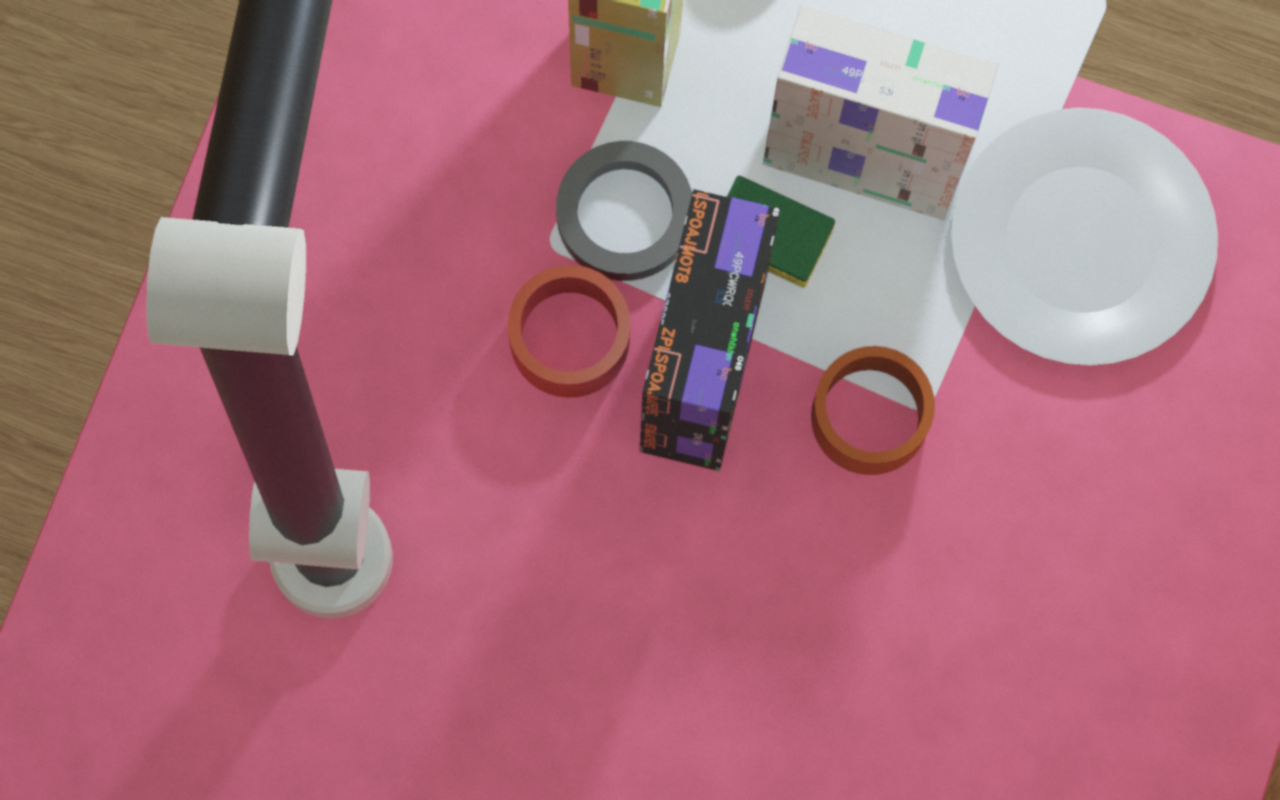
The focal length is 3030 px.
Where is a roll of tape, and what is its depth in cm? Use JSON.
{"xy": [605, 164], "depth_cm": 240.6}
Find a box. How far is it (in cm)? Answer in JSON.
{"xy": [876, 112], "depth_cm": 222.6}
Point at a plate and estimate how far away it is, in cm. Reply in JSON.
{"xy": [1084, 236], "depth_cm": 241.8}
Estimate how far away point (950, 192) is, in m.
2.35
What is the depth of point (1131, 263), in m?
2.41
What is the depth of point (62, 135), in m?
3.30
